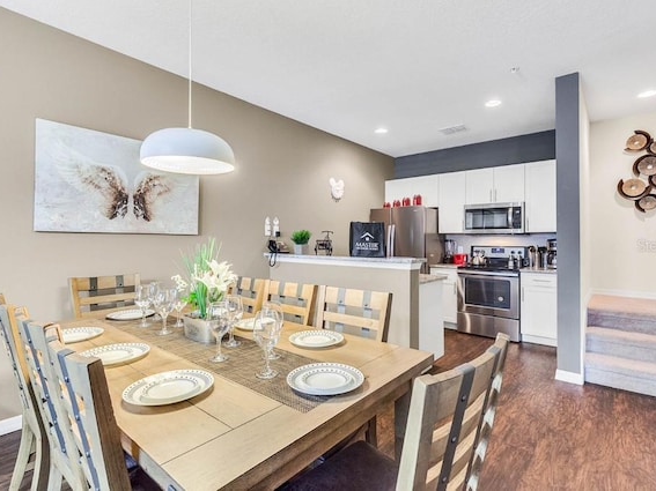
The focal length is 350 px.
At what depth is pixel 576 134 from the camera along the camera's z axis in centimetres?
297

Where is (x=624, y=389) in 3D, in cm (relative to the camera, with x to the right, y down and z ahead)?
(253, 123, 291)

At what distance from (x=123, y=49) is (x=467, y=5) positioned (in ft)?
8.39

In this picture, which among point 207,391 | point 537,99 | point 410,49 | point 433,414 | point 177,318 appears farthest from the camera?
point 537,99

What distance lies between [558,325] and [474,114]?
8.09ft

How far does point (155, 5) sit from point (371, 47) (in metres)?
1.50

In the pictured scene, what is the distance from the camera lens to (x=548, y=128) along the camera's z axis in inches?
176

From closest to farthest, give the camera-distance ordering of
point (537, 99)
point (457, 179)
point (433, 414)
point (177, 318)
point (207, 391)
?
point (433, 414) < point (207, 391) < point (177, 318) < point (537, 99) < point (457, 179)

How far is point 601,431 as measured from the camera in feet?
7.46

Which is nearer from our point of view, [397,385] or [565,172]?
[397,385]

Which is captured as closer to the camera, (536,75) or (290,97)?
(536,75)

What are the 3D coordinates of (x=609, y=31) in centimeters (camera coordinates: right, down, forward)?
(197, -150, 239)

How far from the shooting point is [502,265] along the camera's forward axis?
4.89m

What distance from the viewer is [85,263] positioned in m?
2.65

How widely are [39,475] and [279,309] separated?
48.7 inches

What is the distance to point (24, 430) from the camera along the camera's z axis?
1.60m

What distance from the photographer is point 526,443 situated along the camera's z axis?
2.15 meters

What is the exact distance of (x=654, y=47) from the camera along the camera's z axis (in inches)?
102

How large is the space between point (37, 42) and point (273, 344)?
2.78m

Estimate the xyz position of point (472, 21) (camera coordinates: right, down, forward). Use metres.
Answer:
(0.97, -1.51, 2.31)

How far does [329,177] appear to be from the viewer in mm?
4792

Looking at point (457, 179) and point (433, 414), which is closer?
point (433, 414)

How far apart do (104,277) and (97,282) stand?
0.05m
